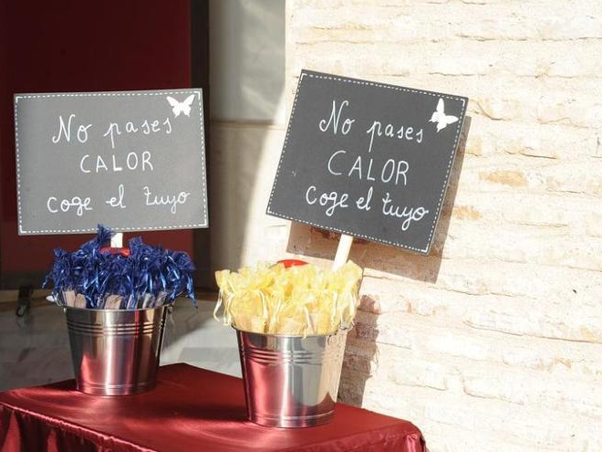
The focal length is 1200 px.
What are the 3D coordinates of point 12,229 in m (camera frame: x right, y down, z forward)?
(-1.51, 0.02, 6.29)

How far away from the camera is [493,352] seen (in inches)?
89.8

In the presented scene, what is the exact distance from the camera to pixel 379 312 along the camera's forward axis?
246 centimetres

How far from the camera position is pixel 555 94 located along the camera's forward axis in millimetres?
2170

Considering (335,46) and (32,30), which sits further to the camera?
(32,30)

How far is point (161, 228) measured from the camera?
108 inches

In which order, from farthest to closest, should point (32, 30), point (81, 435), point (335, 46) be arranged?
point (32, 30), point (335, 46), point (81, 435)

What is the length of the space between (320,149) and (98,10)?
4148 mm

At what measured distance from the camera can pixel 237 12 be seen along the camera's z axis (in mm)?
6488

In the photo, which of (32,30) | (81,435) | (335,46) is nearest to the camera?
(81,435)

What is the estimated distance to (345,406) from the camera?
229 cm

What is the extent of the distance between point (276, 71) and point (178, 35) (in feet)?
1.84

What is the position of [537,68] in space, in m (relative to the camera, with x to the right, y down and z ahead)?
(0.43, -0.29, 2.19)

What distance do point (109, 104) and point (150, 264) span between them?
0.54 m

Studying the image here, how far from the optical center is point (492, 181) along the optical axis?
7.45 feet

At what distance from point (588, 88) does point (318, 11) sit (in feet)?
2.10

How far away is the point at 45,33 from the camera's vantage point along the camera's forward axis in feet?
20.4

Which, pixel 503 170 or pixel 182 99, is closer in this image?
pixel 503 170

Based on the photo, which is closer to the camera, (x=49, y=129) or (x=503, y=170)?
(x=503, y=170)

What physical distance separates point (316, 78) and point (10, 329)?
379 cm

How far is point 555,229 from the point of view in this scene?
219cm

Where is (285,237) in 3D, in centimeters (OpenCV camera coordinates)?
(-3, 3, 263)

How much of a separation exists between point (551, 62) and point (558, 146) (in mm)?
152
